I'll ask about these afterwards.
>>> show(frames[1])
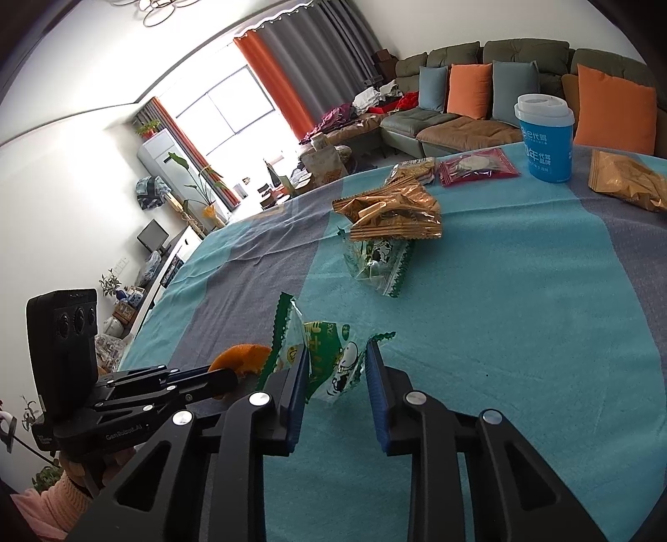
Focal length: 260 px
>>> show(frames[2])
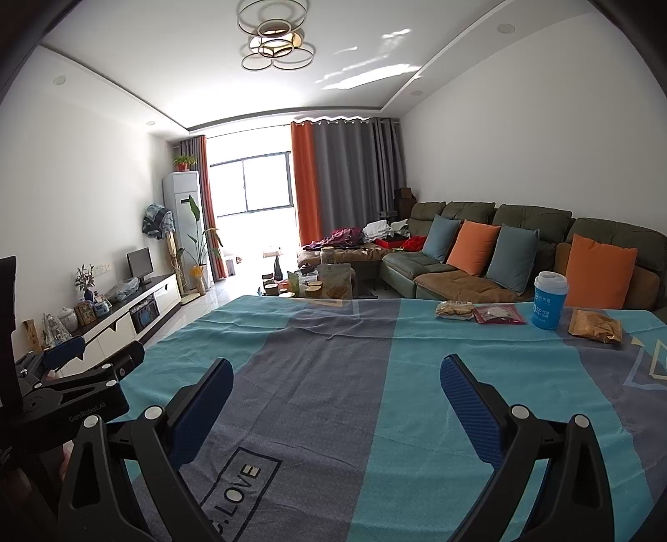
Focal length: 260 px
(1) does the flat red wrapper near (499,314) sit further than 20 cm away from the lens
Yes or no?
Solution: yes
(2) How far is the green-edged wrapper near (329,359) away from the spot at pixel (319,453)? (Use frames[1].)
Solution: The direct distance between the green-edged wrapper near (329,359) and the spot at pixel (319,453) works out to 6.0 cm.
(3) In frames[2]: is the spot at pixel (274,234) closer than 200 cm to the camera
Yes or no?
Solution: no
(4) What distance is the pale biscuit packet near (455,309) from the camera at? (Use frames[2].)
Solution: The pale biscuit packet near (455,309) sits 34.7 cm from the camera.
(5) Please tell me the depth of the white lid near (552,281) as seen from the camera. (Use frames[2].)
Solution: From where the picture was taken, the white lid near (552,281) is about 25.4 cm away.
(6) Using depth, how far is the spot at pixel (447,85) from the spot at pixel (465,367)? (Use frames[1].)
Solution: distance from the spot at pixel (447,85) to the spot at pixel (465,367) is roughly 191.0 cm
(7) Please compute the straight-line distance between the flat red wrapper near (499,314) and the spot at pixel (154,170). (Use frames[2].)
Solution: Between the flat red wrapper near (499,314) and the spot at pixel (154,170), the distance is 375.0 cm.
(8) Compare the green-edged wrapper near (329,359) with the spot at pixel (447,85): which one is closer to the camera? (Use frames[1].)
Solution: Between the green-edged wrapper near (329,359) and the spot at pixel (447,85), the one that comes first in depth is the green-edged wrapper near (329,359).
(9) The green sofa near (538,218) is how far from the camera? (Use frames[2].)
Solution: From the lens, the green sofa near (538,218) is about 112.6 cm away.
